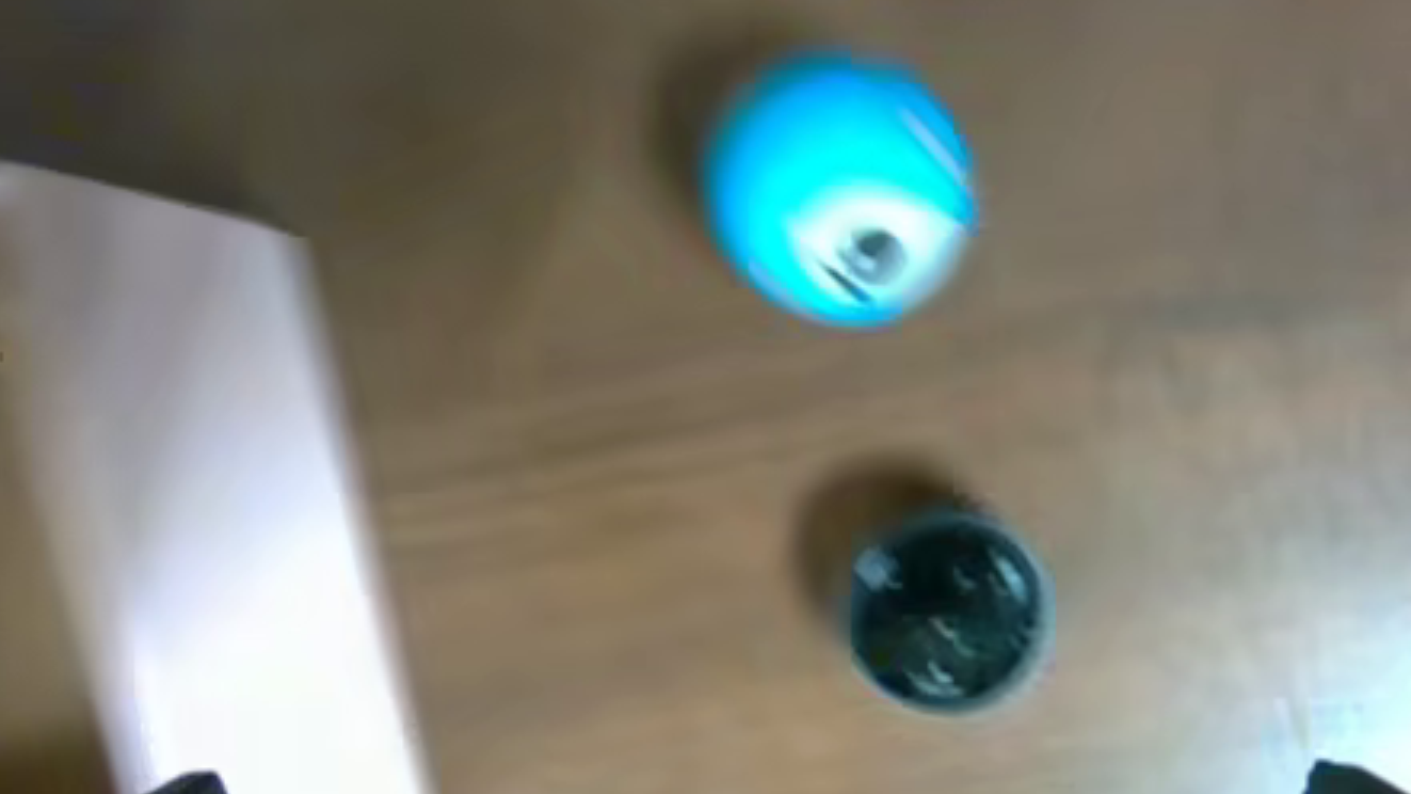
the black round disc toy at column 951, row 597 width, estimated (inches)	2.0
front-most of the blue toy at column 836, row 155, the black round disc toy at column 951, row 597	blue toy
width (the blue toy at column 836, row 155) (inches)	2.5
